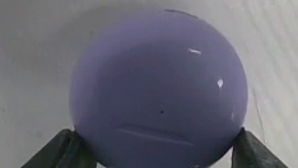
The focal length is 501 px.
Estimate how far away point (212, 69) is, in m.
0.13
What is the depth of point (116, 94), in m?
0.13
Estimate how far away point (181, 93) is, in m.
0.13
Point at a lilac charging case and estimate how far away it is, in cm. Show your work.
Position in the image: (159, 89)
Edges: (70, 96), (247, 96)
Size in pixels = 247 − 70 = 177 px
True size ≈ 4.7 cm
Distance from the camera = focal length × true size ÷ size in pixels = 501 × 4.7 ÷ 177 = 13.3 cm
